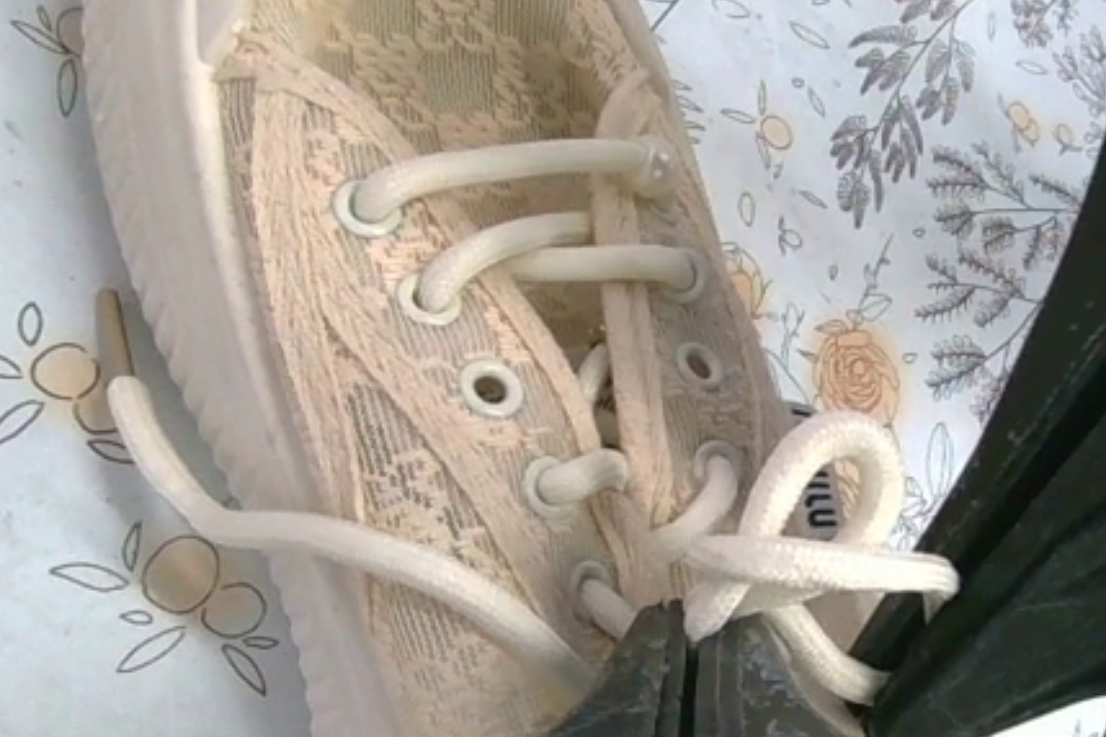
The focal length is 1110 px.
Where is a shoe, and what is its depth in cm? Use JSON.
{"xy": [400, 179], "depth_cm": 14.9}
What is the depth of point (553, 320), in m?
0.163
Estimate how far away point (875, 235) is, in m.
0.287
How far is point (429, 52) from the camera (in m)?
0.175
